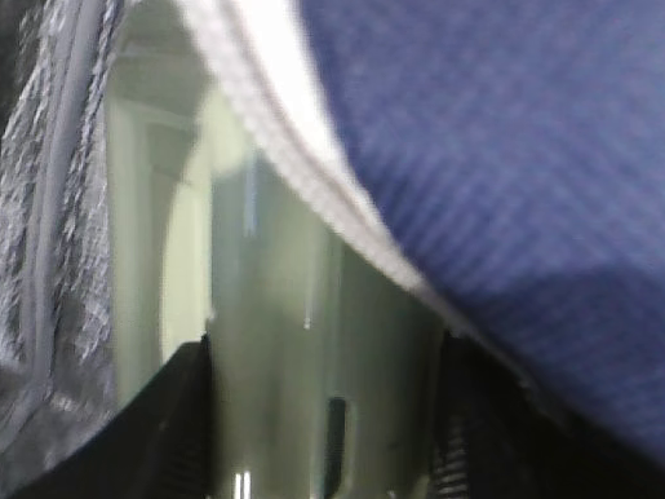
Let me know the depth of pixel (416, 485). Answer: 0.110 metres
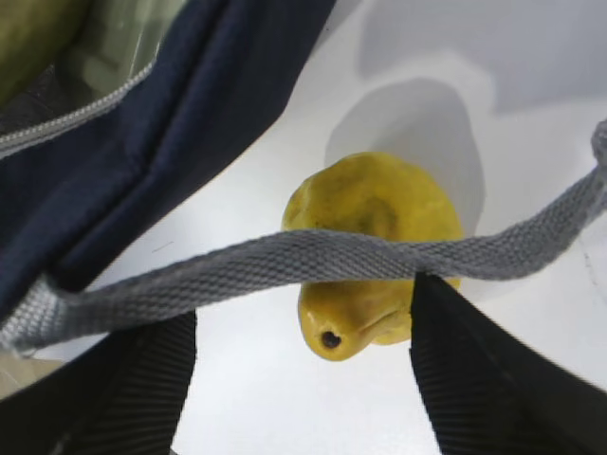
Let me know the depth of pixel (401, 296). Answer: 0.146 metres
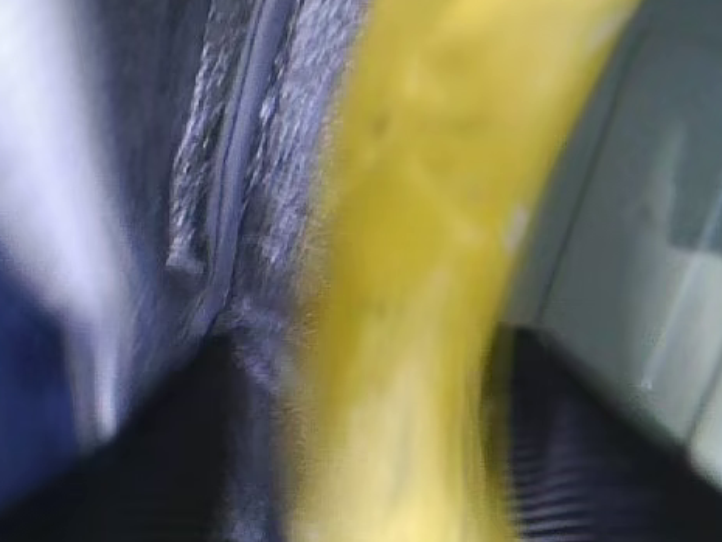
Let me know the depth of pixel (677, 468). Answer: 0.081 metres
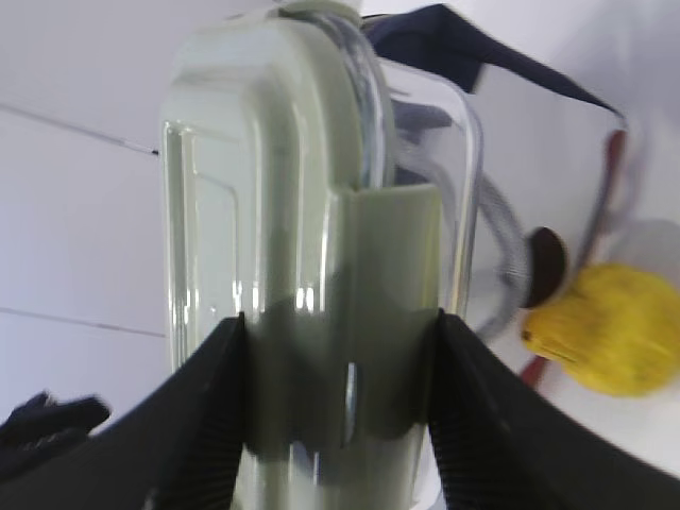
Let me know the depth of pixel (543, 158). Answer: 0.329 metres
